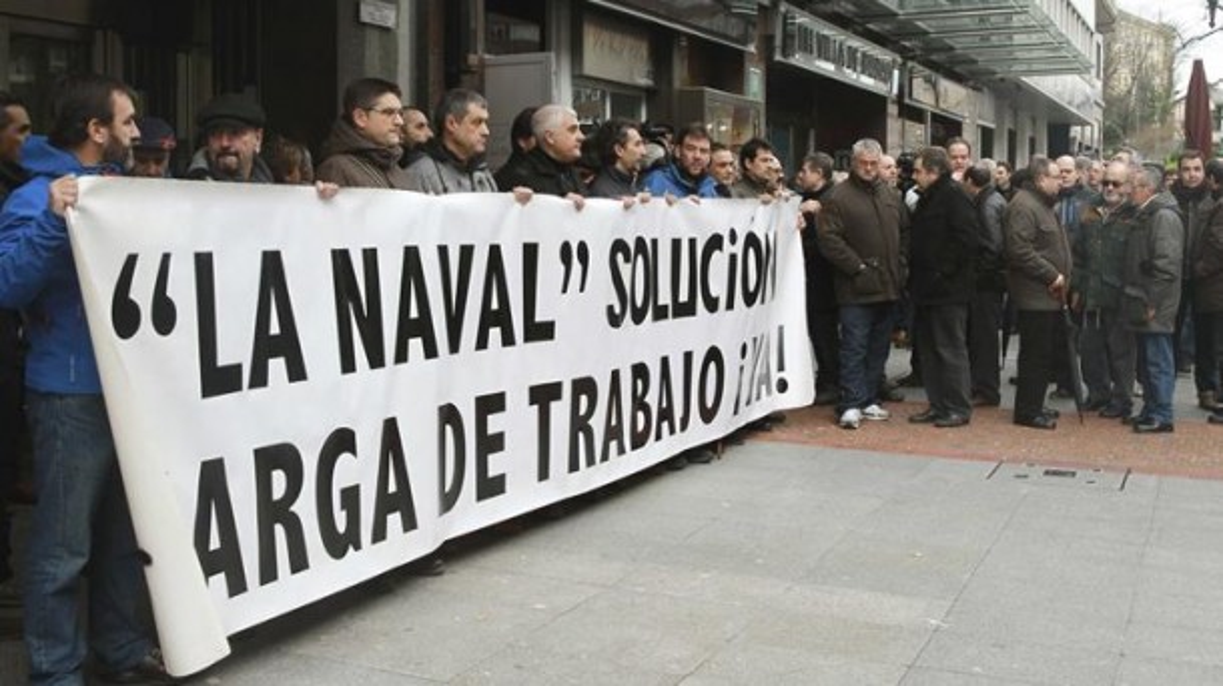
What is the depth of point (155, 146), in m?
5.469
